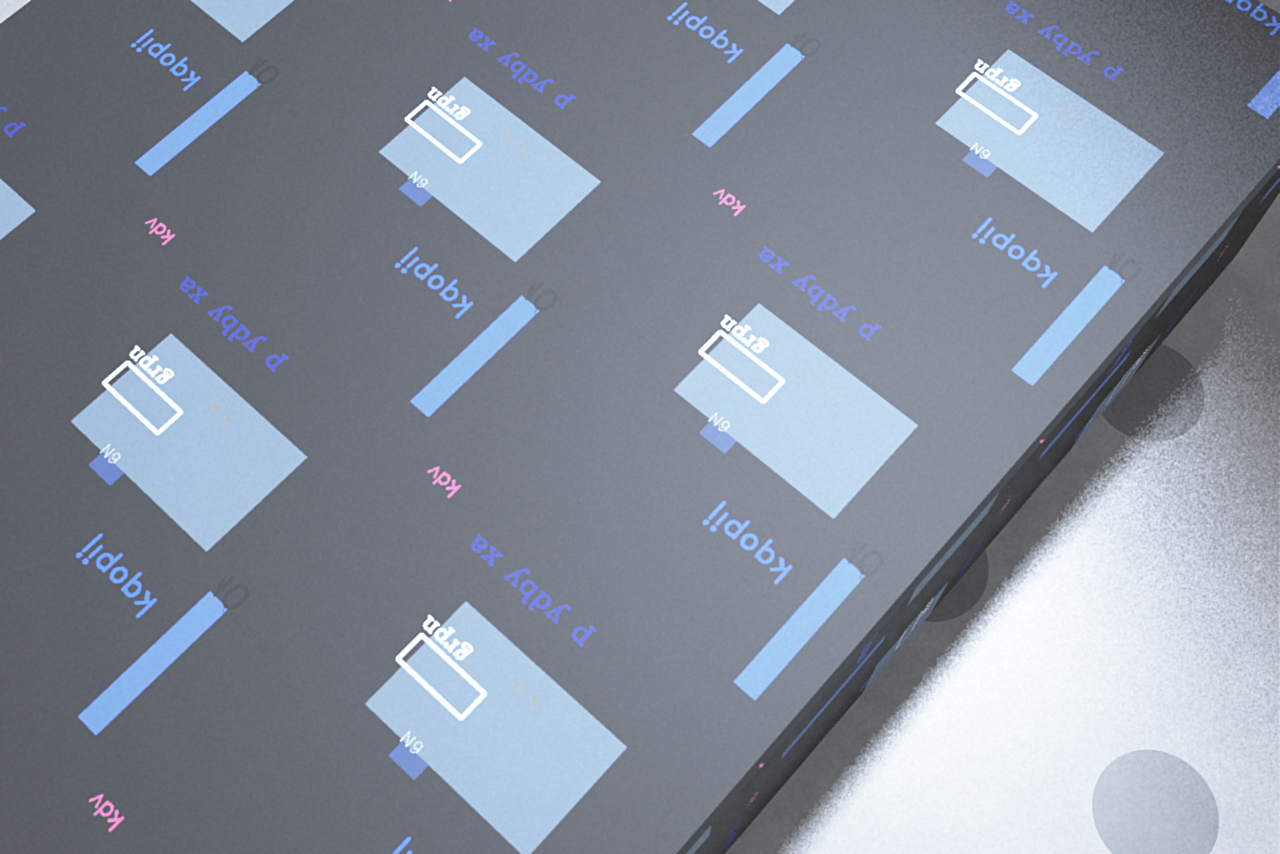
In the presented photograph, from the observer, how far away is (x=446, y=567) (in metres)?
0.187

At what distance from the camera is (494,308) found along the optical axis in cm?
20.2

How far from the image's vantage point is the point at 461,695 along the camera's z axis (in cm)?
18.1

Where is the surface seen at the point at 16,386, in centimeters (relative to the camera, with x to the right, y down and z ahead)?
(-8.3, -0.5, 19.8)

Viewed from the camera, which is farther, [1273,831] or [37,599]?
[1273,831]

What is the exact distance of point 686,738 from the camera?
17.8 centimetres

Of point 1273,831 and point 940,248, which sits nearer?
point 940,248

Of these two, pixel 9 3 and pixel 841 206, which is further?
pixel 9 3

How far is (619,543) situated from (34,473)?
7.6cm

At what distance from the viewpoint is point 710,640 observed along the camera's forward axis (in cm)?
18.3

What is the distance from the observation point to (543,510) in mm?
190

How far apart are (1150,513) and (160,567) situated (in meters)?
0.157

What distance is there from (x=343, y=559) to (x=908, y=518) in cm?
7.1

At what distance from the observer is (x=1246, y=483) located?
0.250m

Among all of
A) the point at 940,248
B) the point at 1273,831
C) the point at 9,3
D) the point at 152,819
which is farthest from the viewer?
the point at 9,3

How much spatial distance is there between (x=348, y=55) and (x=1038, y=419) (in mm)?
112

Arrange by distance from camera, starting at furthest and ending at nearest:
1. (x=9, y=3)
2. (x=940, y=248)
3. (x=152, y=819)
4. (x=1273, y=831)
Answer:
(x=9, y=3) > (x=1273, y=831) > (x=940, y=248) > (x=152, y=819)

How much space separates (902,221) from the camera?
0.206 metres

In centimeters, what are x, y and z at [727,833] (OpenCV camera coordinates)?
(1.2, 5.5, 20.4)

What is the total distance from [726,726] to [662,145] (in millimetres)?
83

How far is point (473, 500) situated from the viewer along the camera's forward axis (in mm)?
191

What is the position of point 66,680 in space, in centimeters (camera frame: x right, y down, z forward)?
(-7.0, 3.1, 18.2)

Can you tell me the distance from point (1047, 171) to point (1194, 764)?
96 mm
